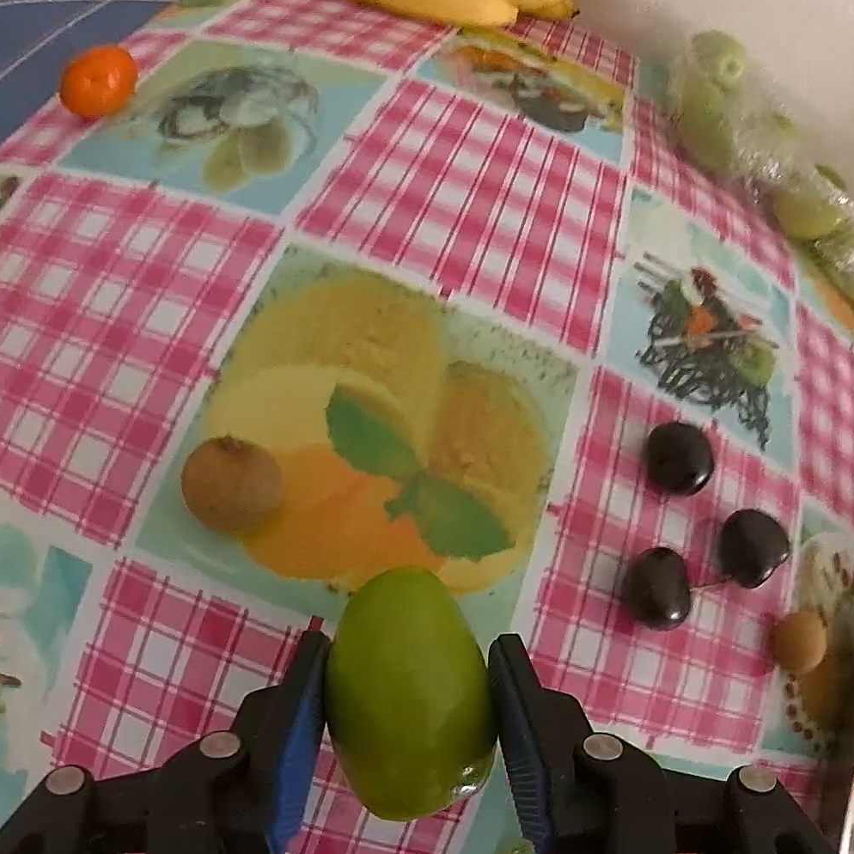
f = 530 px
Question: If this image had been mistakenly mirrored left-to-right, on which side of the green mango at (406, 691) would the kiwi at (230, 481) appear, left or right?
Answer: right

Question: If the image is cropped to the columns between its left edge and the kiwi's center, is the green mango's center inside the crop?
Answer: no

